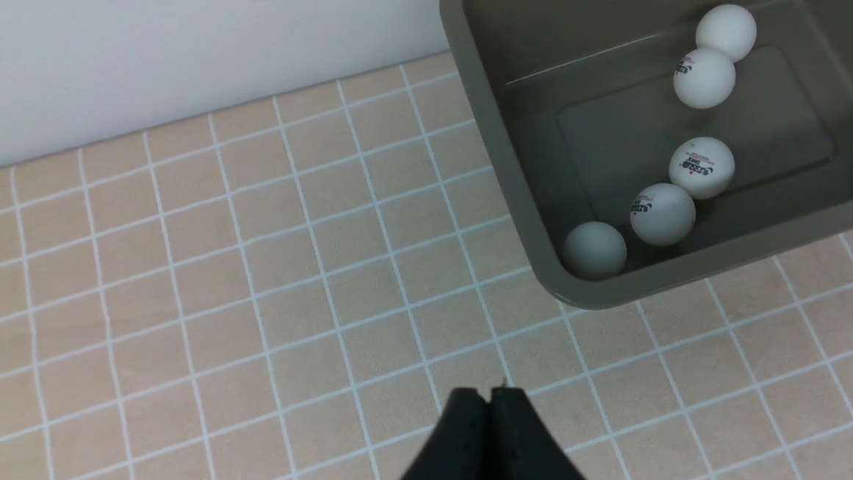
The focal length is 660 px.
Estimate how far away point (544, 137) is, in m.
0.469
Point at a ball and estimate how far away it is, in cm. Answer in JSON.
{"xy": [703, 78], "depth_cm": 43.9}
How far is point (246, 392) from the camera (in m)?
0.423
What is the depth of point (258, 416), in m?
0.418
